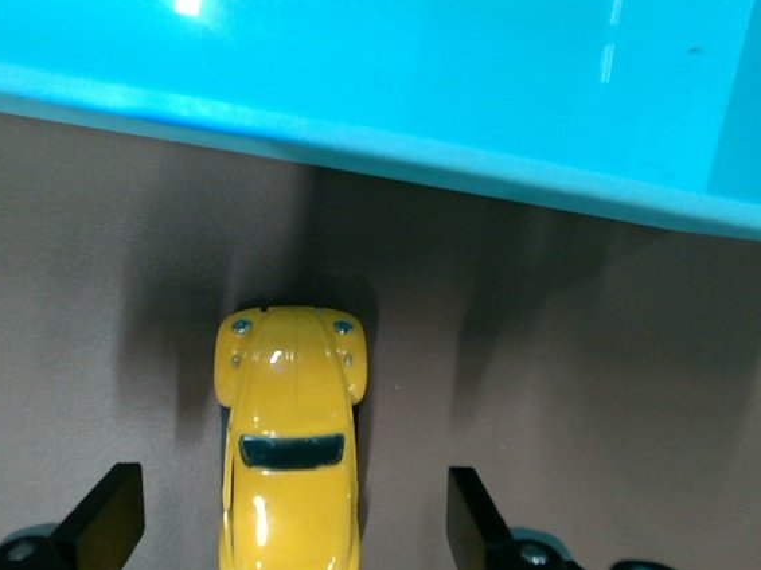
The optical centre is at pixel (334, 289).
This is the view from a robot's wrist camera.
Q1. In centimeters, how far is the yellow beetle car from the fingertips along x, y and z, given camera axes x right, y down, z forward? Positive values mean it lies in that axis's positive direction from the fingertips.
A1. [-0.2, -3.9, -1.2]

